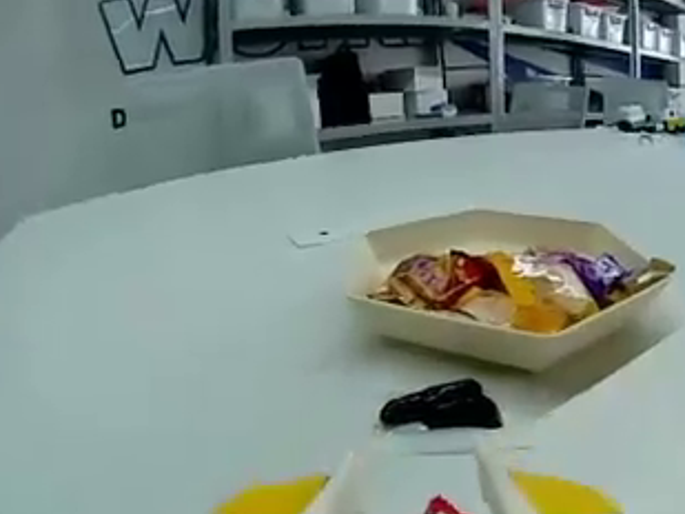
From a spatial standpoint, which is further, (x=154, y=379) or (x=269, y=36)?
(x=269, y=36)

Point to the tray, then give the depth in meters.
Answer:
(448, 326), 0.220 meters

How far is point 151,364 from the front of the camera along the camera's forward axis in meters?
0.273

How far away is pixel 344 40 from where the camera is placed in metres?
2.649

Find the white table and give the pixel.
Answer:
(116,384)

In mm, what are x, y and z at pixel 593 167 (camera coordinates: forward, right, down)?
(744, 444, -167)

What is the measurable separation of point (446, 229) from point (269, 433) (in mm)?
234

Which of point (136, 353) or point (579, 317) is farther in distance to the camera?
point (136, 353)

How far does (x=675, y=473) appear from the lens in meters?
0.140

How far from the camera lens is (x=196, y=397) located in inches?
9.36

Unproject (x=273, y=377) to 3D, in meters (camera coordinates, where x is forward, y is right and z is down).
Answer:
(0.251, -0.039, 0.066)

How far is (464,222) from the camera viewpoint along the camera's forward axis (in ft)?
1.256

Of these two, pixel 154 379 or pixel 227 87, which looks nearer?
pixel 154 379

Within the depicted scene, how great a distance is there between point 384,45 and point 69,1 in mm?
1938

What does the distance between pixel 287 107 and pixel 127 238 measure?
630 mm

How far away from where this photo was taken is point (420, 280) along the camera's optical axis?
267 mm

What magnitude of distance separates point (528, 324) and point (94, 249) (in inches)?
20.56

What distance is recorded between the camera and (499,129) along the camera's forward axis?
243.1 cm

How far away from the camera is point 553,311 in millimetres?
230
